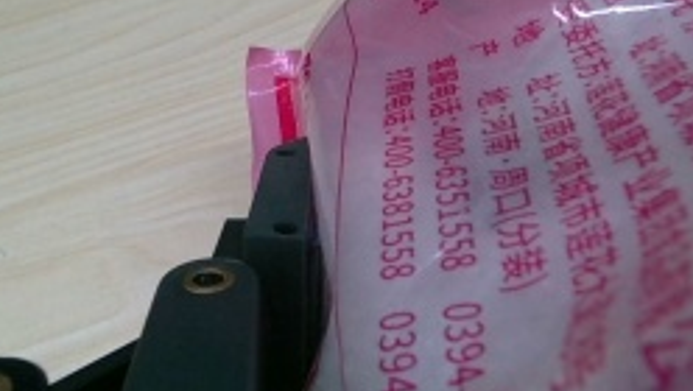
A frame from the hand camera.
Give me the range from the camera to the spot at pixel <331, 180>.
Approx. 9.6 centimeters.
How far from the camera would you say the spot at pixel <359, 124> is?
Approx. 10.3 centimeters.
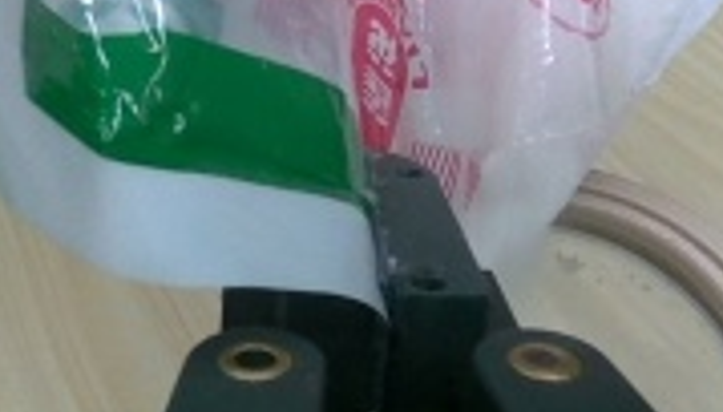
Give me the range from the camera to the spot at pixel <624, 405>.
Approx. 7.3 centimeters.
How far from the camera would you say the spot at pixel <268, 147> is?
Approx. 9.4 centimeters.
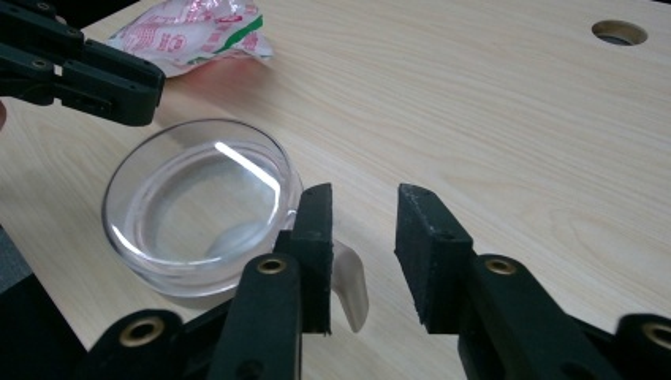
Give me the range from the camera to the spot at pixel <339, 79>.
Approx. 34.4 centimeters.
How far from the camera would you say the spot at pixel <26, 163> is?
Approx. 31.0 centimeters.
